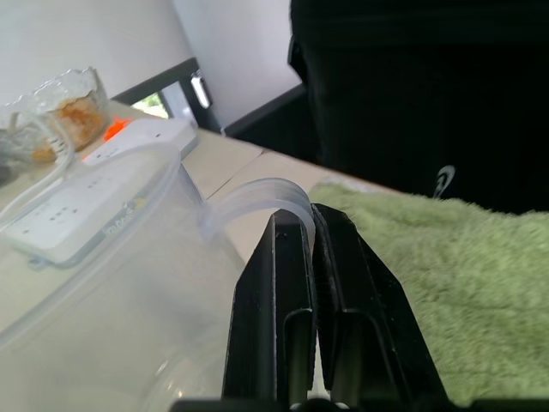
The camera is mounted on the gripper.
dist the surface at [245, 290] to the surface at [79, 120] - 46 cm
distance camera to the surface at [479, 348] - 8 cm
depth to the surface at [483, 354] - 8 cm
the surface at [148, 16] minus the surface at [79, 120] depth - 32 cm
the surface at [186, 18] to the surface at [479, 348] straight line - 88 cm
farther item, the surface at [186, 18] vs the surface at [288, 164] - the surface at [186, 18]
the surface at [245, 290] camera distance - 6 cm
